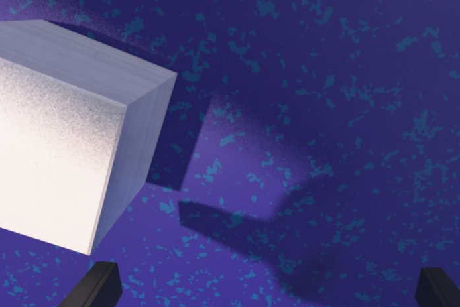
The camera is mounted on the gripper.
**Left or right: where is the cube at (70, 131) relative to the jaws? Tell me briefly.**
Going by the photo, left.

**Which side would I find the surface at (118, 54) on relative to my fingers, left or right? Tell me briefly.**
Looks like left.

**by how far is the cube at (70, 131) above or below the gripper axis in the wrist cam image
Answer in a sentence.**
That's 4.5 cm up, gripper frame.

**How far left/right must the TCP travel to sit in line with the surface at (199, 286)? Tell me briefly.**
Best guess: 3.1 cm left.

**How far should the fingers shift up or down, in the wrist frame, to be in line with the surface at (199, 286)? Tell me briefly.**
3.9 cm down in the tool frame.

**As seen by the hand camera, should the hand move up or down to line up on the surface at (118, 54)? Answer in a sentence.**
The answer is up.

